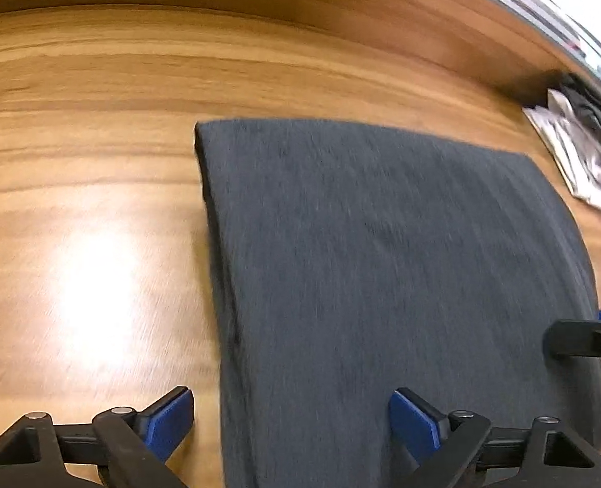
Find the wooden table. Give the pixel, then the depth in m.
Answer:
[38, 196], 0.194 m

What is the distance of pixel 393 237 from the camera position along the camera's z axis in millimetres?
158

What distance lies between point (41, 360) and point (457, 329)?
0.19m

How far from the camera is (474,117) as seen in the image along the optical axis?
448 mm

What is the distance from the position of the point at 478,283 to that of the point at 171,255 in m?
0.16

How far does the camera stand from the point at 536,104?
561mm

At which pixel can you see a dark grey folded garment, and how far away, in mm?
(381, 258), 152 mm

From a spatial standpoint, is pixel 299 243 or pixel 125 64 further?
pixel 125 64

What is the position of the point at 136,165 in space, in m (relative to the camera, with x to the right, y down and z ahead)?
(-0.103, -0.052, 0.229)

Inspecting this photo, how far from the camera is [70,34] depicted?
28.0 cm

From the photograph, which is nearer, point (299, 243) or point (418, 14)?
point (299, 243)

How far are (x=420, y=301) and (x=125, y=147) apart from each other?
20.3cm

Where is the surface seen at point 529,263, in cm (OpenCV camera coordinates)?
(12.1, 0.7, 18.0)

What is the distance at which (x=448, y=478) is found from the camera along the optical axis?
6.2 cm

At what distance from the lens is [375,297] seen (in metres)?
0.14

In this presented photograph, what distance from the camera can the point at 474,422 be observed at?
0.09m

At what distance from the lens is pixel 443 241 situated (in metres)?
0.17

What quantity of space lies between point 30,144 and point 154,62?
13.0cm

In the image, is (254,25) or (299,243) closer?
(299,243)
